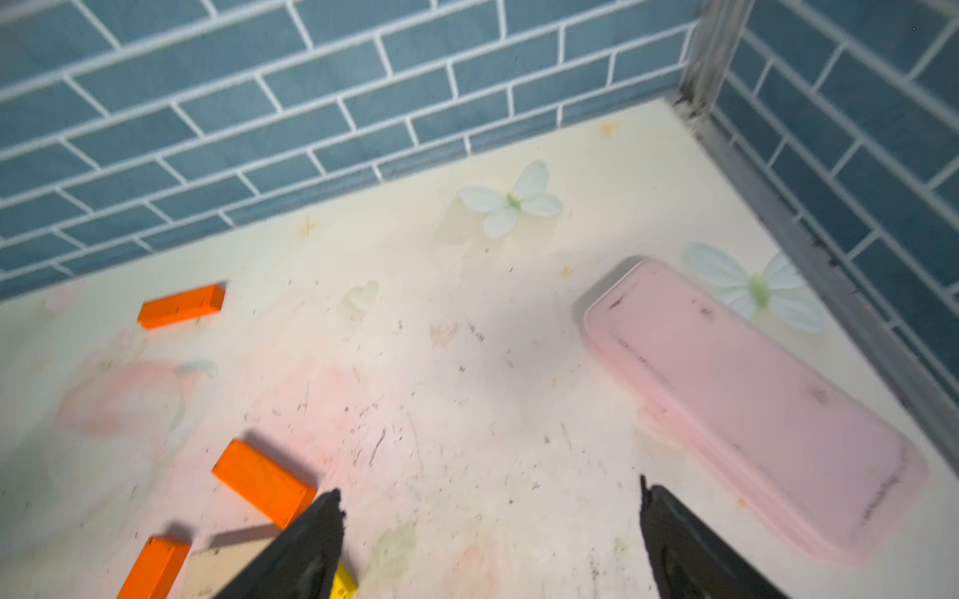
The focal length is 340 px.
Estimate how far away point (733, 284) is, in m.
0.289
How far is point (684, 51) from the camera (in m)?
0.403
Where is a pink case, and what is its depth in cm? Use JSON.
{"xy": [827, 470], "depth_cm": 19.5}
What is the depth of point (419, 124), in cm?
40.7
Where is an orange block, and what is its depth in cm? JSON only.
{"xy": [277, 493], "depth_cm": 26.2}
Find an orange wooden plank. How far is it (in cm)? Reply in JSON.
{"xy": [191, 304], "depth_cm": 37.4}
